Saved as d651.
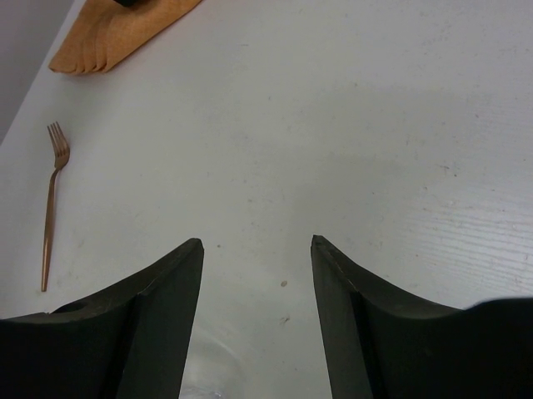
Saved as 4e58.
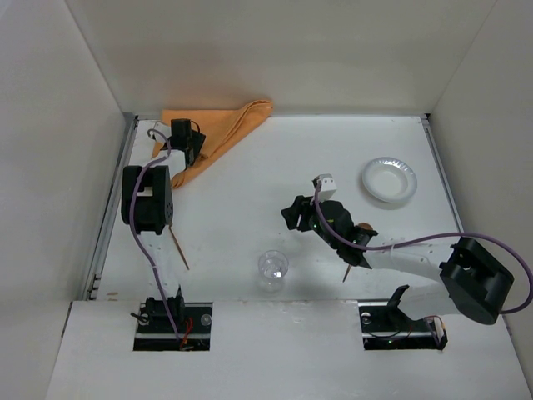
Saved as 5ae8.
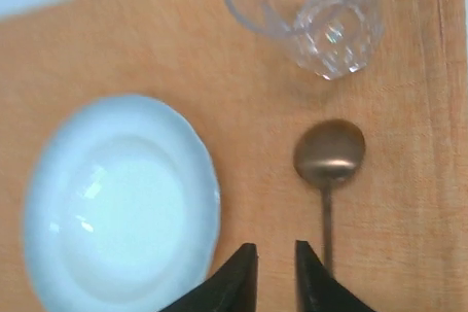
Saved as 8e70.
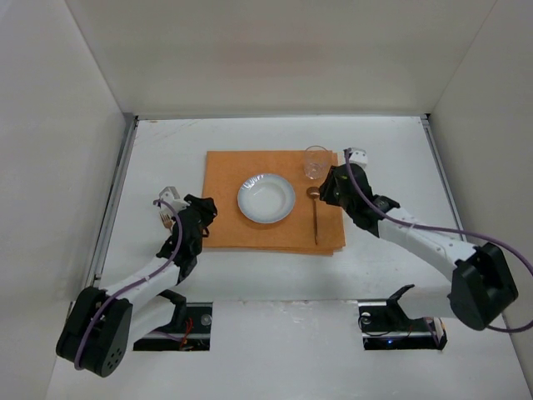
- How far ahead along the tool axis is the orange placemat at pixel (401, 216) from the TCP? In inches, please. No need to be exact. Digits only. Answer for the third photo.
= 3
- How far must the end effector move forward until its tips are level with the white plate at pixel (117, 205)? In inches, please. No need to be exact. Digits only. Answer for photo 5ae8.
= 5
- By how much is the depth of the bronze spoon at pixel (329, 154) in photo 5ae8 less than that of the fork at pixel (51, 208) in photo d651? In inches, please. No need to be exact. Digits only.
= 6
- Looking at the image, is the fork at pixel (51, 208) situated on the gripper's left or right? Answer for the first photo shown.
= left
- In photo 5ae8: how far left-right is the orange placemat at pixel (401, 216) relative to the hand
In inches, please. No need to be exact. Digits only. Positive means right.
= 3
